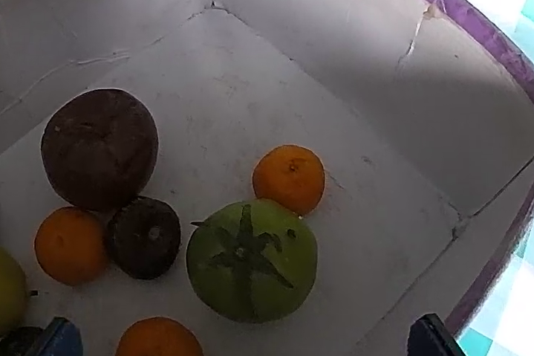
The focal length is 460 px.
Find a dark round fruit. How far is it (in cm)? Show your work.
Pixel: (101, 140)
Edge pixels: (47, 177), (155, 123)
Size in pixels = sqrt((155 - 47)^2 + (177 - 123)^2) = 121 px
Actual size: about 6.5 cm
Depth = focal length * actual size / size in pixels = 460 * 6.5 / 121 = 24.7 cm
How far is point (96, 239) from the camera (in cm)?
23.5
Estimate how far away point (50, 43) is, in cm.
26.0
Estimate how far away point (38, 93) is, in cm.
28.0
